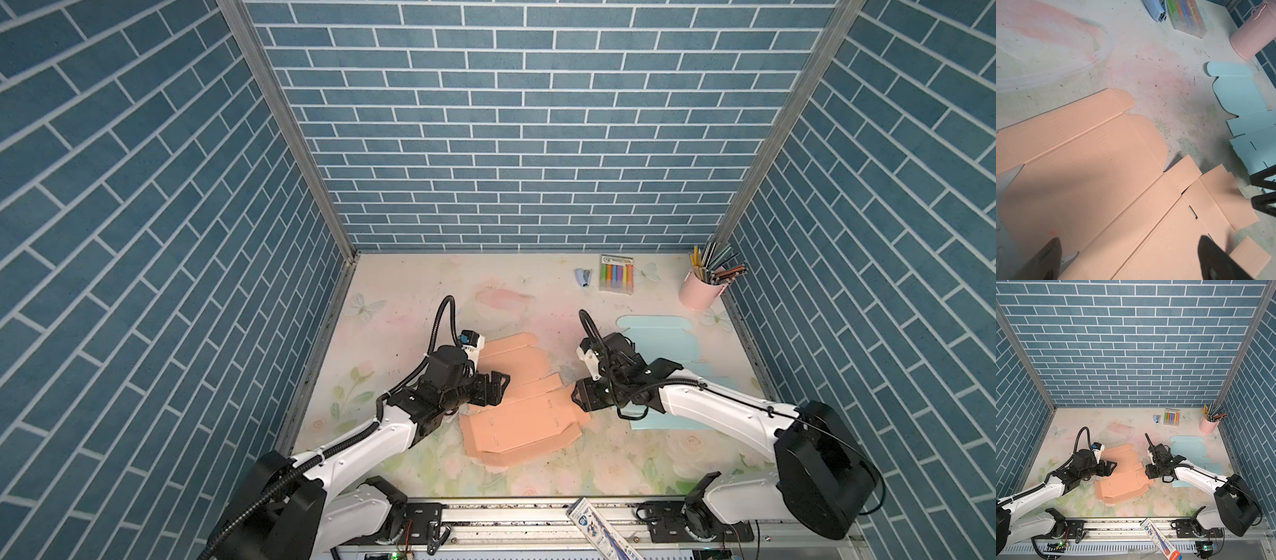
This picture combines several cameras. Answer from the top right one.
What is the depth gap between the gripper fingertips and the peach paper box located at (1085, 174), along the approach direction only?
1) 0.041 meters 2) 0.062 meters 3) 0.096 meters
3
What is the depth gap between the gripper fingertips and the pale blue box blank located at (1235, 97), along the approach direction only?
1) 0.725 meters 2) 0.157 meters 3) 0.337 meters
3
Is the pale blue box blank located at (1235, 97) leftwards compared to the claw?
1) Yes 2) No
2
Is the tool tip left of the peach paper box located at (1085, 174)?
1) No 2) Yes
1
